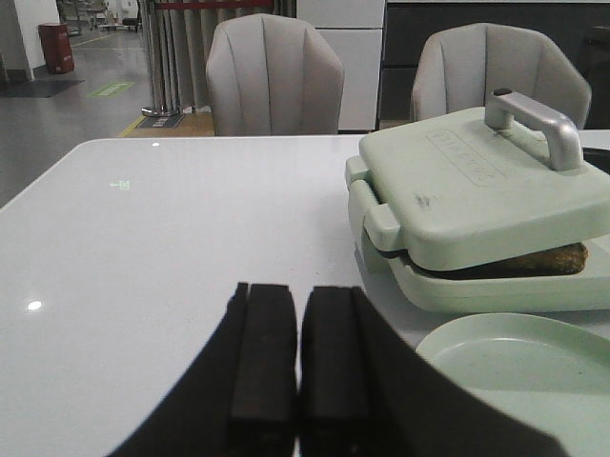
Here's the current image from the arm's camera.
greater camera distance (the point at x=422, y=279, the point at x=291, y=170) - the point at x=291, y=170
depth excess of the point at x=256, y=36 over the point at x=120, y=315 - 1.247m
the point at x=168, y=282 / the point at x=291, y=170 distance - 0.324m
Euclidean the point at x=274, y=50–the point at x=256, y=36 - 0.079m
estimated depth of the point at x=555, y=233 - 0.346m
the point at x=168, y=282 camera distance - 0.459m
